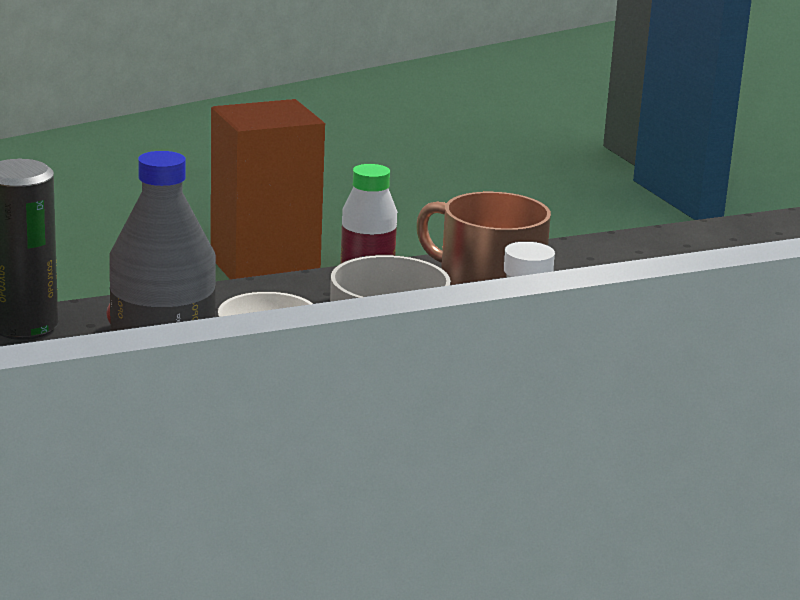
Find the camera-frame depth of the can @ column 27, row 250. 1.38 meters
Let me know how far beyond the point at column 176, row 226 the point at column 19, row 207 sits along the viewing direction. 0.21 meters
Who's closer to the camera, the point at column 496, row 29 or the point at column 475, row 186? The point at column 475, row 186
